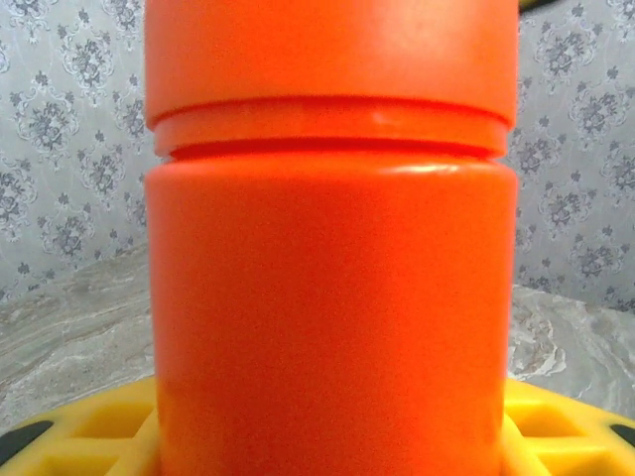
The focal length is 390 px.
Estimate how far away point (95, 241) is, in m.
0.50
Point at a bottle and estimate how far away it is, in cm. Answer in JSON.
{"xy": [332, 297], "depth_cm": 4.5}
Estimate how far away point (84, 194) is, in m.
0.47
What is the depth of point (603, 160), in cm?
50.0
